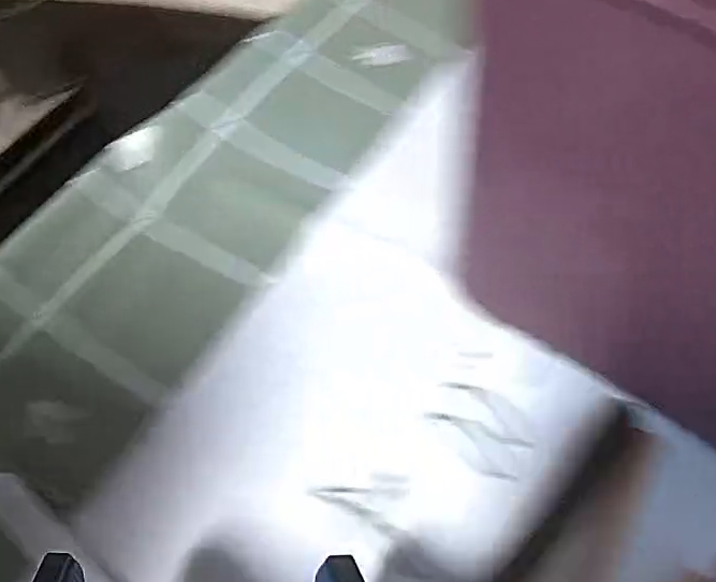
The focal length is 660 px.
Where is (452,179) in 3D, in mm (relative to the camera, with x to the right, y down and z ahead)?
(34, -39, 229)

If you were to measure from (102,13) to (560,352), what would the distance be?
0.966 feet

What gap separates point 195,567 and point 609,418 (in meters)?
0.12

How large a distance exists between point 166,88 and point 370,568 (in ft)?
0.69

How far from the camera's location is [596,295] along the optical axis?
0.527 ft

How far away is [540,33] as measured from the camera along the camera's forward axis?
12.4 centimetres

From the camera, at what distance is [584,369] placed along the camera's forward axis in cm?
18.1

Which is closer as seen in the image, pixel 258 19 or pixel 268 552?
pixel 268 552

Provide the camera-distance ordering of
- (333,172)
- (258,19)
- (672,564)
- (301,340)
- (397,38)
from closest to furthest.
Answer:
(672,564) → (301,340) → (333,172) → (397,38) → (258,19)

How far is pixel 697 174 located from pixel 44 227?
18.8 cm

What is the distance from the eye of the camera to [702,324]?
144mm

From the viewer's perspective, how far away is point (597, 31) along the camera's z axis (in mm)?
116

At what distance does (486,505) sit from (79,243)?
0.477 ft

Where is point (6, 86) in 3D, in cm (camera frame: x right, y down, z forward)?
(-15.3, -10.0, 26.2)

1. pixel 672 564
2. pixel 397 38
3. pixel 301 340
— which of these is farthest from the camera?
pixel 397 38

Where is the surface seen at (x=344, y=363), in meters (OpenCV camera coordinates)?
(-0.004, 0.020, 0.183)

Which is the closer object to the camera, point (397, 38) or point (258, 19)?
point (397, 38)

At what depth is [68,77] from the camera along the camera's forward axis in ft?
0.82

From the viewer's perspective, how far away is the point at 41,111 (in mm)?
244

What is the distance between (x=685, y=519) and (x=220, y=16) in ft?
0.96

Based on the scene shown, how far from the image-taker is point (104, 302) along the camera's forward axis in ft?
0.62

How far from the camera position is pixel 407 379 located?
0.589 ft

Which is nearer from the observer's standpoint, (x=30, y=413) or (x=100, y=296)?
(x=30, y=413)
